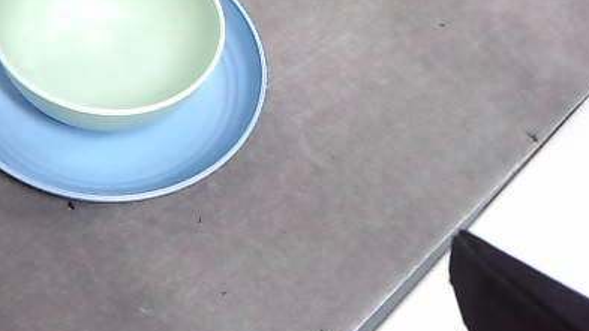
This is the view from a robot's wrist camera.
1. Distance, please: fingertips to the pale green bowl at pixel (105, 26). Measure in m. Leave out the unit.
0.353
2. What's the along-axis gap between the gripper tips and the blue plate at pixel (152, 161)? Measure in m. Leave out the unit.
0.259
3. Looking at the image, is the blue plate situated on the gripper's left or right?
left
